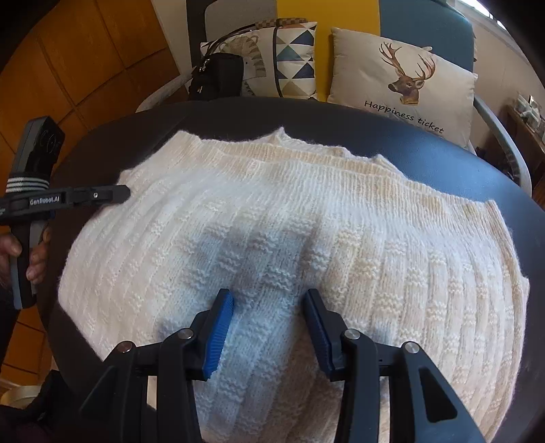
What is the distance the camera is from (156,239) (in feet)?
0.456

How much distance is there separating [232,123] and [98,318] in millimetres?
288

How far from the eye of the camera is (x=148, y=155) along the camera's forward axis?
277 millimetres

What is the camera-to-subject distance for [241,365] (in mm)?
94

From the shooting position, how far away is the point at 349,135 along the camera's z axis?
21.6 cm

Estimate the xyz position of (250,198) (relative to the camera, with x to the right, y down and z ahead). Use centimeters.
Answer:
(-1.4, -2.9, 15.3)

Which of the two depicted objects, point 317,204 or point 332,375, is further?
point 317,204

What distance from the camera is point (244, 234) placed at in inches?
5.26

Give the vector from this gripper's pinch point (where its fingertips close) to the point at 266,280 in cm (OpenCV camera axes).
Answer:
(-0.2, -1.2, -1.2)

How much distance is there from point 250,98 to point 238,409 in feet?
1.339

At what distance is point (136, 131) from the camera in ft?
1.180

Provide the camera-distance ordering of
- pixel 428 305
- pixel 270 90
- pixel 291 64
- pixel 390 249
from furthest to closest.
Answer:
pixel 270 90, pixel 291 64, pixel 390 249, pixel 428 305

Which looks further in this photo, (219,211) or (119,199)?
(119,199)

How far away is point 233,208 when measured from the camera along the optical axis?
0.148 metres

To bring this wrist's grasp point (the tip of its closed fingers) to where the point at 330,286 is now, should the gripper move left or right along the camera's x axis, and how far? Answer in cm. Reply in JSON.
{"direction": "right", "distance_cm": 3.2}

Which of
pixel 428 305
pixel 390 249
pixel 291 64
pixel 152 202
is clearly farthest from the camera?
pixel 291 64

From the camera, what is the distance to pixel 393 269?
0.349 ft

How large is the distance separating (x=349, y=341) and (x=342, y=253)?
0.059 meters

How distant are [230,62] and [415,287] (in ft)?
2.504

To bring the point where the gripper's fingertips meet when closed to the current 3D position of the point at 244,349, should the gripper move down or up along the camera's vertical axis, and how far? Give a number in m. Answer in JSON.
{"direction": "down", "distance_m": 0.022}

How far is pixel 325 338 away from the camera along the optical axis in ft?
0.242

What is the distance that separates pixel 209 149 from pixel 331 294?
180 millimetres

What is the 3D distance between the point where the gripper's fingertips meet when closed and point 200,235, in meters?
0.061

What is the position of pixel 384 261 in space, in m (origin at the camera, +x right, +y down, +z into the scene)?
(0.068, 0.014, 0.111)

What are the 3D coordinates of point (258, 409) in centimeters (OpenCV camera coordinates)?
(-0.6, 8.8, 8.1)

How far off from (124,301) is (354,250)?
0.156 m

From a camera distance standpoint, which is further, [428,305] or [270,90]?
[270,90]
